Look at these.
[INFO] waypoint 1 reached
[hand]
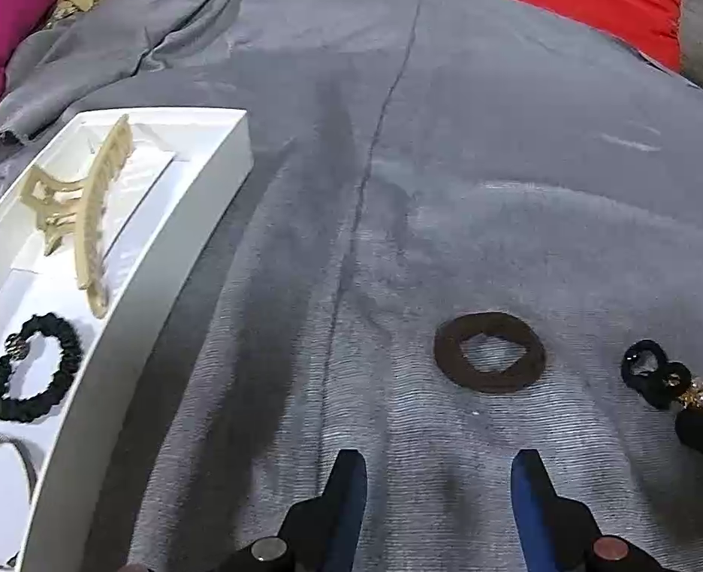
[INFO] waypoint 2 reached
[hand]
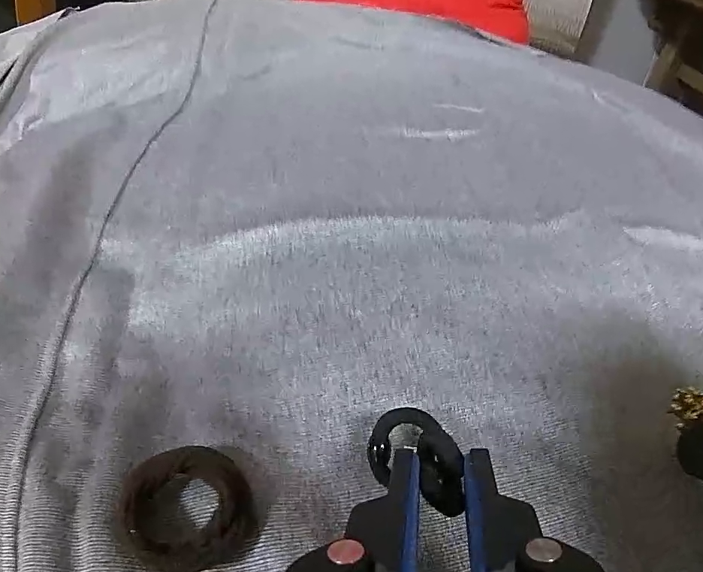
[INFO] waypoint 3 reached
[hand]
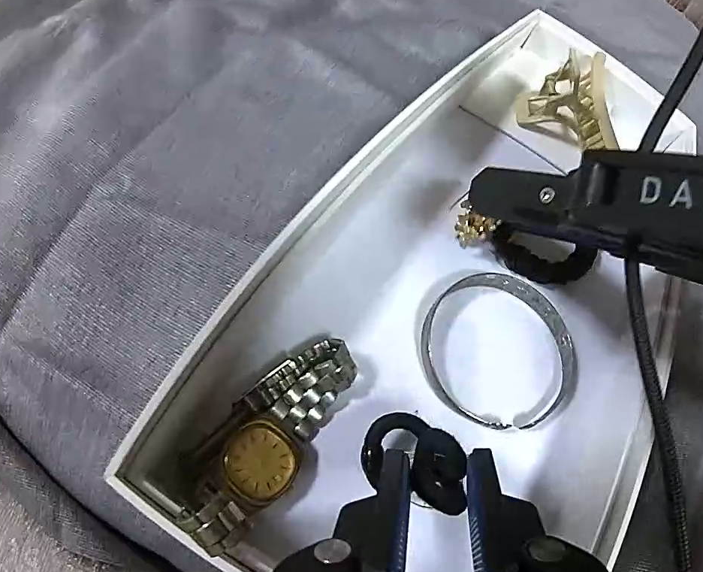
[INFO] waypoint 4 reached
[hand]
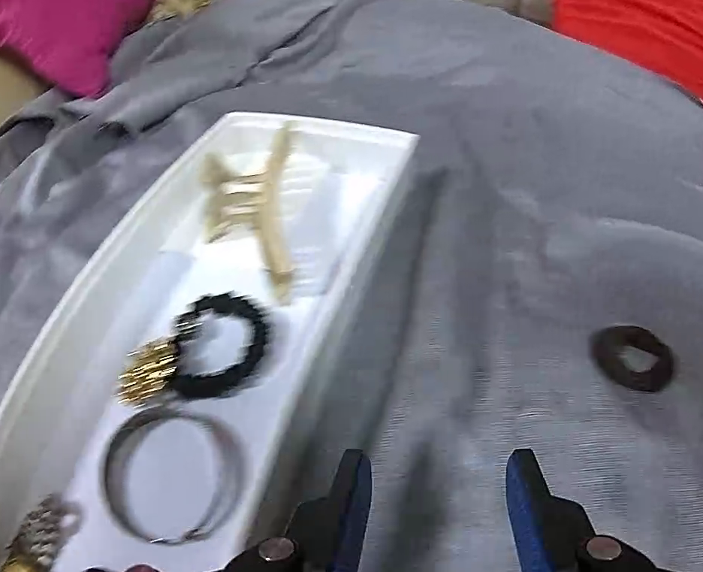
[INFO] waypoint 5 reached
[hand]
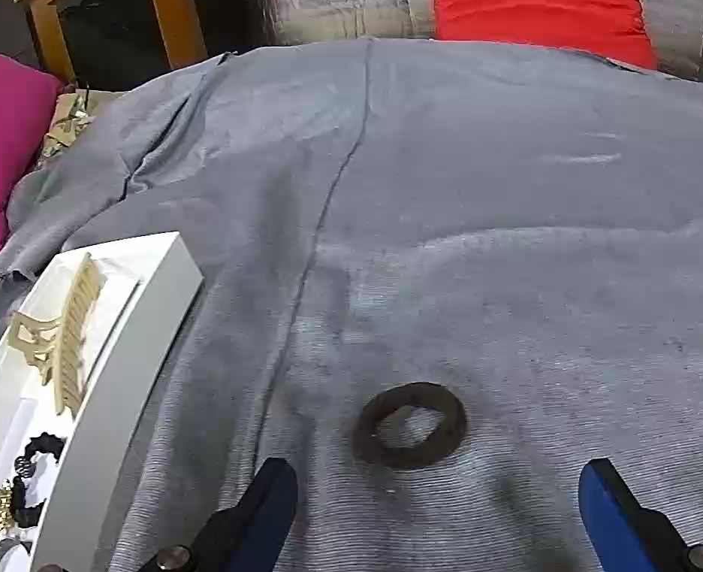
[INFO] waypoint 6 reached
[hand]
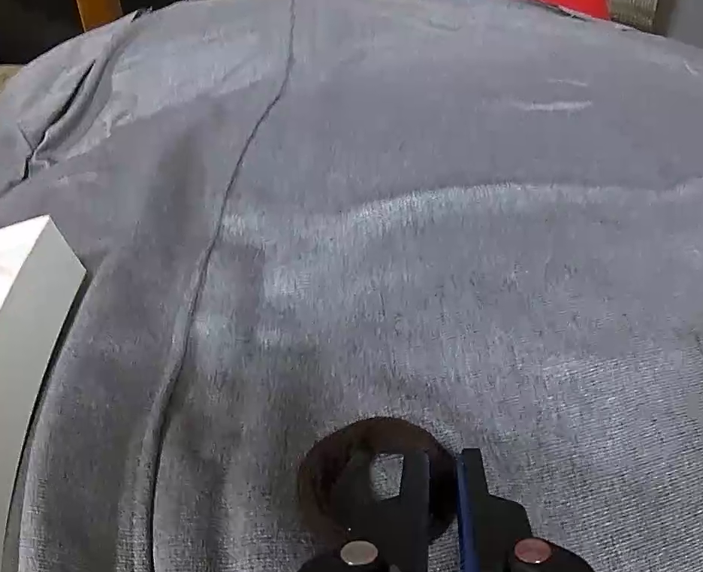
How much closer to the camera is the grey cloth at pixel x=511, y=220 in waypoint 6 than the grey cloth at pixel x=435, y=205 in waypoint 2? 0.042 m
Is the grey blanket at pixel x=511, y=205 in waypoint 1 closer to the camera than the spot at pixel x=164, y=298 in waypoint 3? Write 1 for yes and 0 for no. 0
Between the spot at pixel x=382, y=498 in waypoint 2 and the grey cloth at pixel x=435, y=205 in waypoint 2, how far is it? around 0.185 m
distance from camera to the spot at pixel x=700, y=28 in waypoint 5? around 0.679 m
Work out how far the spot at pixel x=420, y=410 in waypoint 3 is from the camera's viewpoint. around 0.153 m
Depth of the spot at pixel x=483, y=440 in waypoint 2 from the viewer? around 0.148 m
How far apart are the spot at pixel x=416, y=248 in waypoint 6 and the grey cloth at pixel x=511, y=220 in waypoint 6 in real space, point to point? around 0.048 m
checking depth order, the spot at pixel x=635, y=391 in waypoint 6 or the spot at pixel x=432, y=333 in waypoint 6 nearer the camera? the spot at pixel x=635, y=391 in waypoint 6
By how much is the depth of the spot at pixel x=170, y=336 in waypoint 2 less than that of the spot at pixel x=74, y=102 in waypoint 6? 0.254 m
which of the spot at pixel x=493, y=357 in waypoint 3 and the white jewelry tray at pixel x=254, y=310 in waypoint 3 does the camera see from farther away the spot at pixel x=493, y=357 in waypoint 3
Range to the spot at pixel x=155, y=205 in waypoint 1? around 0.251 m
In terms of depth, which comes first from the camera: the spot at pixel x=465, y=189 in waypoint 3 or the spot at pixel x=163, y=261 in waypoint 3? the spot at pixel x=163, y=261 in waypoint 3
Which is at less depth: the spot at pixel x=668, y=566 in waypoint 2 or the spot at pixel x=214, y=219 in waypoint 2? the spot at pixel x=668, y=566 in waypoint 2
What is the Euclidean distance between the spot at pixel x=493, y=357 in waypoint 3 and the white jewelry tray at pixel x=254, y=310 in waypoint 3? around 0.090 m
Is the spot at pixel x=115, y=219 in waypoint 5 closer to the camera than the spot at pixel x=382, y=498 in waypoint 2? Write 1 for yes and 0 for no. 0
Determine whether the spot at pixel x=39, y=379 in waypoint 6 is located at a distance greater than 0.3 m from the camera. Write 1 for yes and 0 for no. 0
